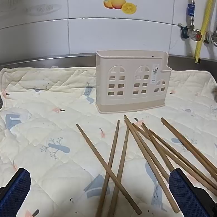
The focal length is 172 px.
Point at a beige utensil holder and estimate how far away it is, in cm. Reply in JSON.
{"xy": [131, 82], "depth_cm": 38.7}
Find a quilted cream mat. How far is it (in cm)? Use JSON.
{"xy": [48, 137], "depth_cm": 34.7}
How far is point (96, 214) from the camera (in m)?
0.216
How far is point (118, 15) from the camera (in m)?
0.429
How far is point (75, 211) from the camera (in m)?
0.219
